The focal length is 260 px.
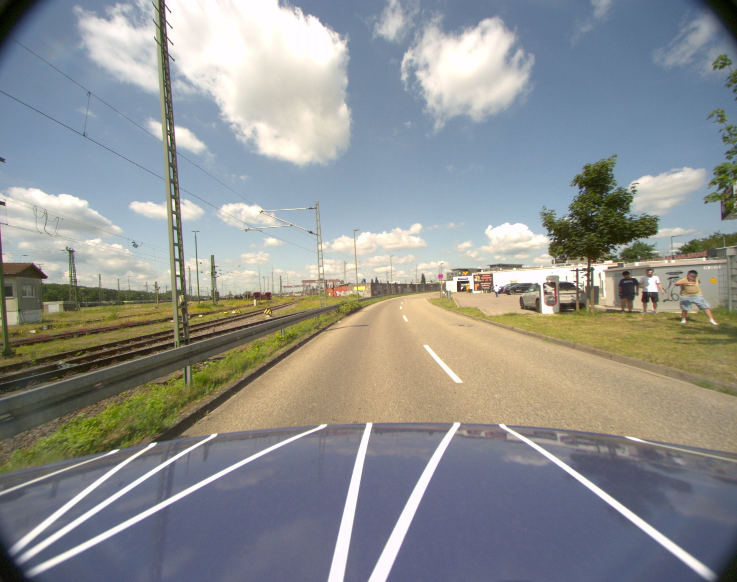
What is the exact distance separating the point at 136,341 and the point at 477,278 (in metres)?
56.6

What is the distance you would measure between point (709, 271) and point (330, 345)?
14.2 m

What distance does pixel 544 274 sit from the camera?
51299 millimetres

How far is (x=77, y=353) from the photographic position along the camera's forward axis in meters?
10.4

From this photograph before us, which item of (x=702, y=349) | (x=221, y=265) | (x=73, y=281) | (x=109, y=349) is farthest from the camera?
(x=73, y=281)

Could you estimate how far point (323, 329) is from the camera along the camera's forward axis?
10.3 m

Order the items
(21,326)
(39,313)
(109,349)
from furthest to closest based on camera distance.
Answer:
(39,313)
(21,326)
(109,349)

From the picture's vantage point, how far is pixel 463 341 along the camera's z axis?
8216 millimetres

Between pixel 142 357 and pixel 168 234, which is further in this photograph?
pixel 142 357

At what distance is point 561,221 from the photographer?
9.86 metres

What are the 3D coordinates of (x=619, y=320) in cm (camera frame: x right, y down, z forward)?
(872, 93, 906)

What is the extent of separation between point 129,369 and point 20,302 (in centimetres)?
3196

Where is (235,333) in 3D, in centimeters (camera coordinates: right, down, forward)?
(-718, 210, 1379)

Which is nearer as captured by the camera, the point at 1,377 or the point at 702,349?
the point at 702,349

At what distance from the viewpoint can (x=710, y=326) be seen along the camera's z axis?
7.27 meters

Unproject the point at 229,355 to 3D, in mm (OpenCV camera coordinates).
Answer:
(-2648, 1157, 4869)

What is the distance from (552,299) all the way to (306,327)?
38.8 ft

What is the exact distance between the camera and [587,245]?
29.4 feet

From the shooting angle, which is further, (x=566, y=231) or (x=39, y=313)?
(x=39, y=313)

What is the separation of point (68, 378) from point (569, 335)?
13.8m

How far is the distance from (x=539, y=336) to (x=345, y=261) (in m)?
42.7

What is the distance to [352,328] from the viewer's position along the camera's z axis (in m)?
11.7

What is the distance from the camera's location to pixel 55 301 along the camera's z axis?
43988 millimetres
